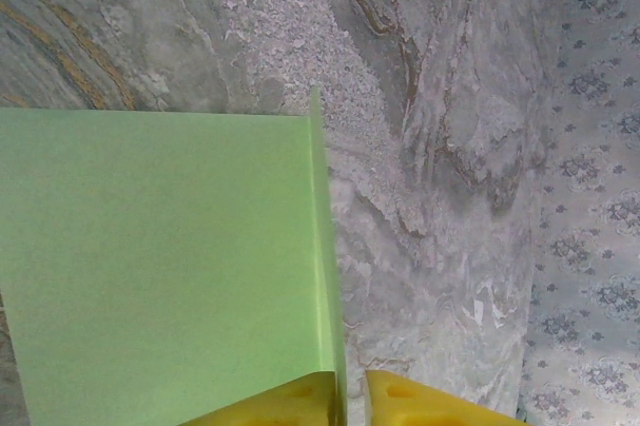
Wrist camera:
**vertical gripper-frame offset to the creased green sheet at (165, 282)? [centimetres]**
Up: 1.5 centimeters

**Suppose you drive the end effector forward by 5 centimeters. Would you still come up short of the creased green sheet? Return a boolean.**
False

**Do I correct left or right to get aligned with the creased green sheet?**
Left

